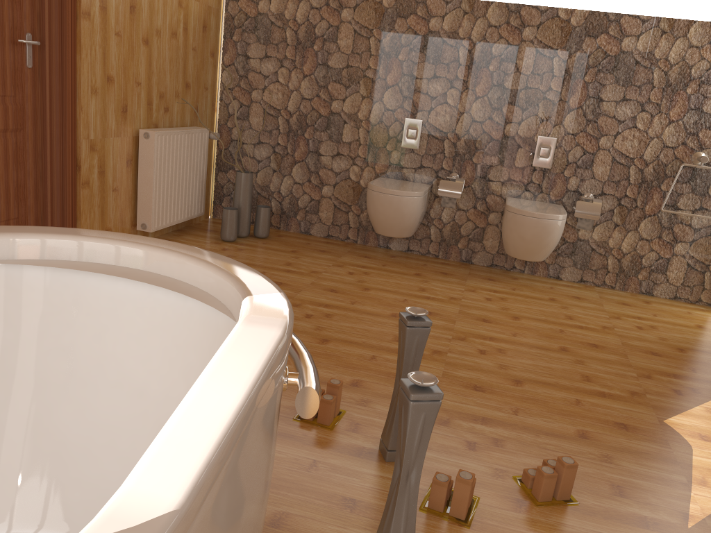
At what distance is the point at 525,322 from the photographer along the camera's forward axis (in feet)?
10.7

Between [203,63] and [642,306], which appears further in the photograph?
[203,63]

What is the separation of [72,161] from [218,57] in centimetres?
164

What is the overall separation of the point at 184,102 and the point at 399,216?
1.60 m

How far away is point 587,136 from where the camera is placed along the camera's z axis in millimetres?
3934

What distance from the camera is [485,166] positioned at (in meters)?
4.13

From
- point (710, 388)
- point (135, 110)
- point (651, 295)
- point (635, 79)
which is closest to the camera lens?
point (710, 388)

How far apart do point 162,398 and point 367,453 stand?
2.60ft

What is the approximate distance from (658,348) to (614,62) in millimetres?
1802

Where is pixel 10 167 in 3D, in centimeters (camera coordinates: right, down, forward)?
(-163, -47, 292)

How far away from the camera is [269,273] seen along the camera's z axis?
3.54 metres

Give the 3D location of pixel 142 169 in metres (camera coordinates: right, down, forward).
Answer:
(-1.25, -0.57, 3.62)

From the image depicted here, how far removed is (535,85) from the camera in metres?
3.94

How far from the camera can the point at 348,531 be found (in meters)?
1.55

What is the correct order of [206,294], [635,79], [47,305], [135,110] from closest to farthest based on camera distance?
[206,294]
[47,305]
[135,110]
[635,79]

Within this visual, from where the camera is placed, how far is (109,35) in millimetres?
3192

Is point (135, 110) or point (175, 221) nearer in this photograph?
point (135, 110)

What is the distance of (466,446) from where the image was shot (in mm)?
2007

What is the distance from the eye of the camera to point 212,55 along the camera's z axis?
4.29m

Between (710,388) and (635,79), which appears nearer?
(710,388)

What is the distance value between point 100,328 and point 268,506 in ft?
2.11

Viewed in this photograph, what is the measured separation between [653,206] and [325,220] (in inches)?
86.2

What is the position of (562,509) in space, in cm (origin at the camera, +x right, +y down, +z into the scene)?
(59, 69, 175)
